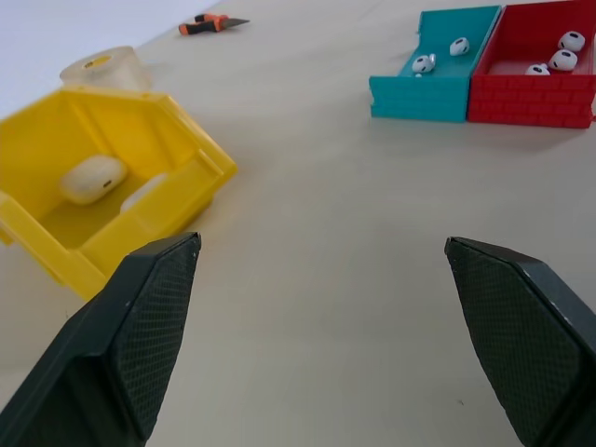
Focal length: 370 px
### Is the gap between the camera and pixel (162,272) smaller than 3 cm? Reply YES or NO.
NO

